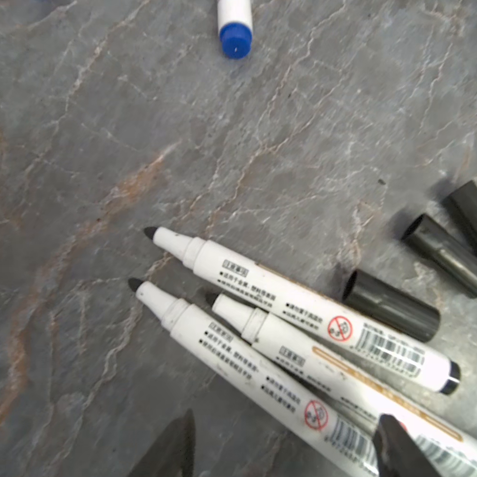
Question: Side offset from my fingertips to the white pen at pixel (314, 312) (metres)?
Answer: Right 0.014 m

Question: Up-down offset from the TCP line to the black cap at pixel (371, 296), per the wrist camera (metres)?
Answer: Up 0.023 m

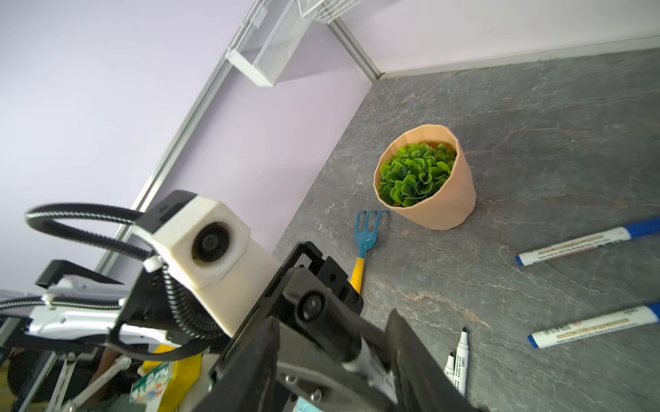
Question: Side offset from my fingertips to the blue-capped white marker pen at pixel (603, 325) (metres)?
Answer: Right 0.271 m

